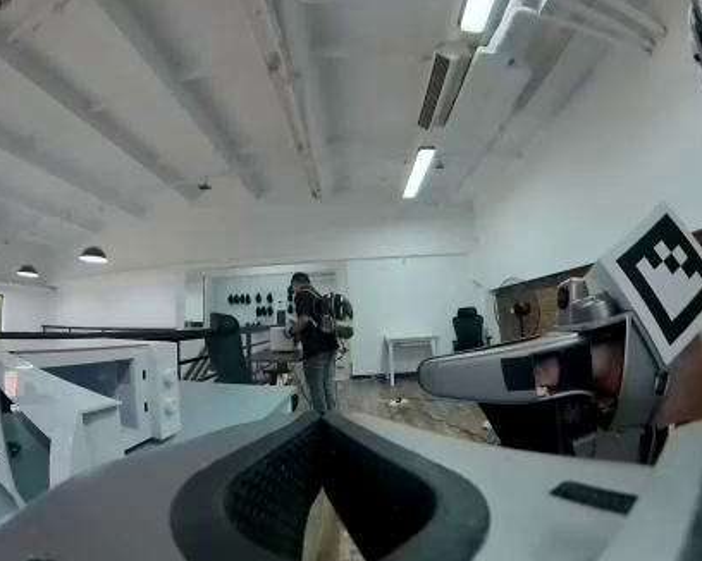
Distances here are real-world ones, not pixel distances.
point-to-point distance pixel [508, 193]–pixel [494, 224]: 0.60m.
pixel [398, 346] z distance from camera: 4.73m.
nearest to cam (pixel [475, 367]|pixel [295, 172]): Pixel [475, 367].
pixel [222, 66] depth: 2.12m.
pixel [475, 367] ↔ pixel [398, 346] distance: 4.82m.
